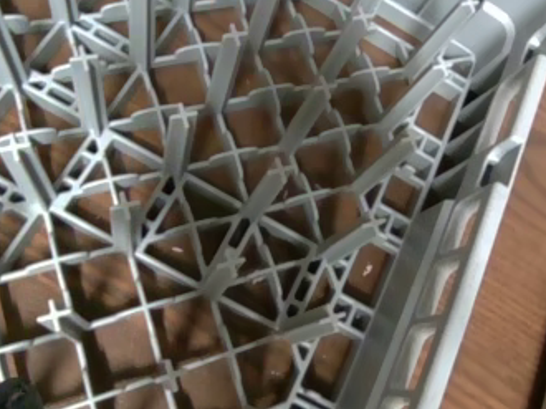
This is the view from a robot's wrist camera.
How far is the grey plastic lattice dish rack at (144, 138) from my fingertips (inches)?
Close to 10.5 in.
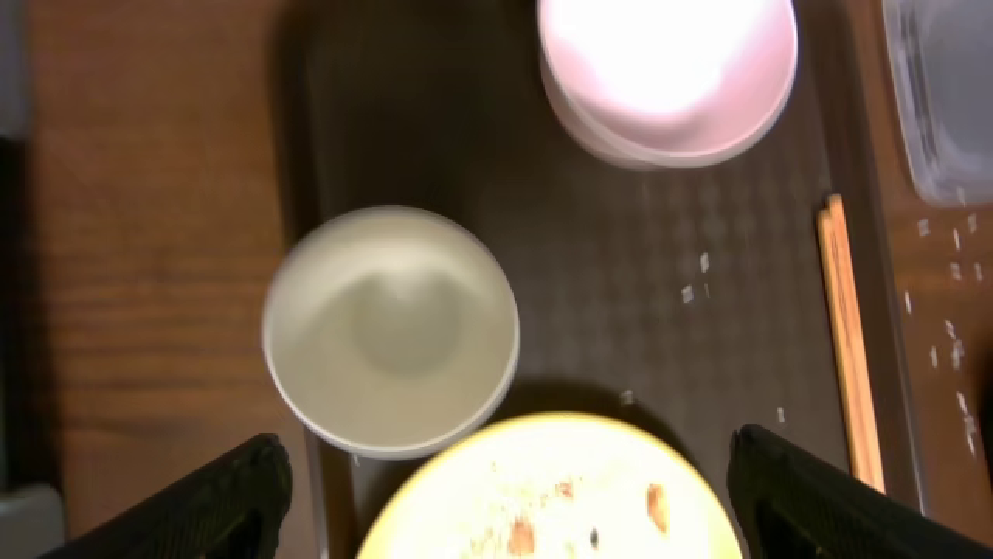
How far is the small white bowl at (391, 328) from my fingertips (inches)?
Close to 5.7 in.
